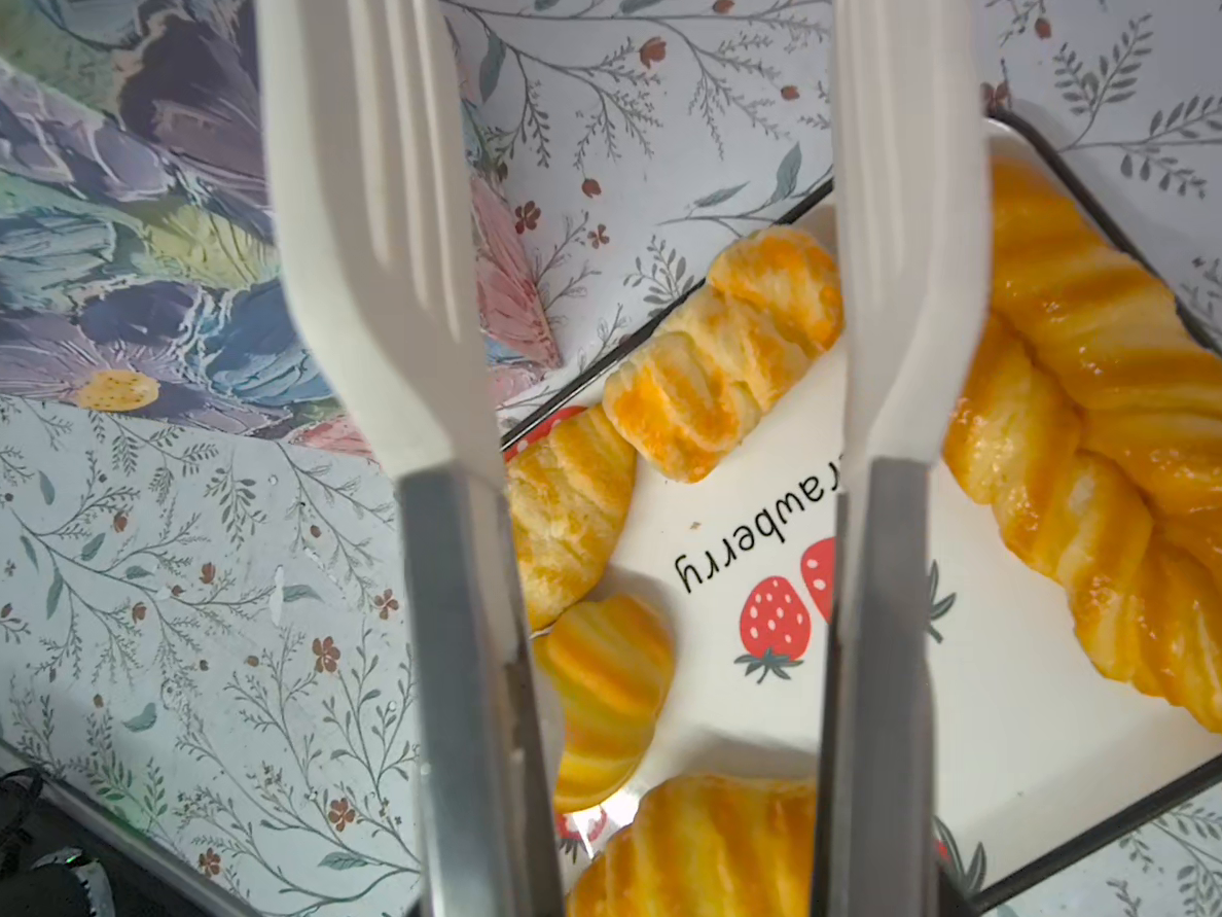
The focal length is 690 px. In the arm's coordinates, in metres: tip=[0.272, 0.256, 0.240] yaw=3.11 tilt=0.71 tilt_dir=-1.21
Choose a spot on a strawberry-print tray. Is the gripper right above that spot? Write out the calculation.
Strawberry-print tray: pixel (1067, 757)
Spot straight below the gripper: (847, 666)
Error right in the picture ≈ 0.083 m
Error up in the picture ≈ -0.030 m
Picture right, in the arm's axes = (cos(yaw), sin(yaw)) = (cos(3.11), sin(3.11)) = (-1.000, 0.032)
Picture up, in the arm's axes = (-sin(yaw), cos(yaw)) = (-0.032, -1.000)
Move = error right · picture right + error up · picture up = 0.083 · (-1.000, 0.032) + (-0.030) · (-0.032, -1.000) = (-0.082, 0.033) m
New position = tip + move = (0.272, 0.256) + (-0.082, 0.033) = (0.190, 0.289) m
Length of the move = √((-0.082)² + 0.033²) = 0.088 m
Lined up (within 0.02 m)? 0.088 ≥ 0.02, so no
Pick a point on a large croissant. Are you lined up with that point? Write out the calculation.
Large croissant: pixel (1122, 465)
Spot straight below the gripper: (847, 666)
Error right in the picture ≈ 0.105 m
Error up in the picture ≈ 0.072 m
Picture right, in the arm's axes = (cos(yaw), sin(yaw)) = (cos(3.11), sin(3.11)) = (-1.000, 0.032)
Picture up, in the arm's axes = (-sin(yaw), cos(yaw)) = (-0.032, -1.000)
Move = error right · picture right + error up · picture up = 0.105 · (-1.000, 0.032) + 0.072 · (-0.032, -1.000) = (-0.107, -0.069) m
New position = tip + move = (0.272, 0.256) + (-0.107, -0.069) = (0.165, 0.187) m
Length of the move = √((-0.107)² + (-0.069)²) = 0.127 m
Lined up (within 0.02 m)? 0.127 ≥ 0.02, so no
